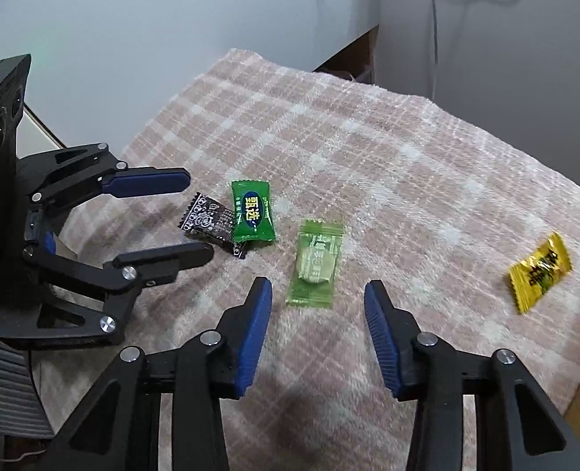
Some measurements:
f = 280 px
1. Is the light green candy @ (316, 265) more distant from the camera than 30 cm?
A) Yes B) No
B
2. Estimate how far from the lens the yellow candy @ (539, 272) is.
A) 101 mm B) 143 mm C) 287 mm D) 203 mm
A
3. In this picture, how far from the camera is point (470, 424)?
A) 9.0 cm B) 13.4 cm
A
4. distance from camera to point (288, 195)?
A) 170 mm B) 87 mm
A
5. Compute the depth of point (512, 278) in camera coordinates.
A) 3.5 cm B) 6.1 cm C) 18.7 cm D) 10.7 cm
D
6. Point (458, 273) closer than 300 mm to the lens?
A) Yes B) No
A
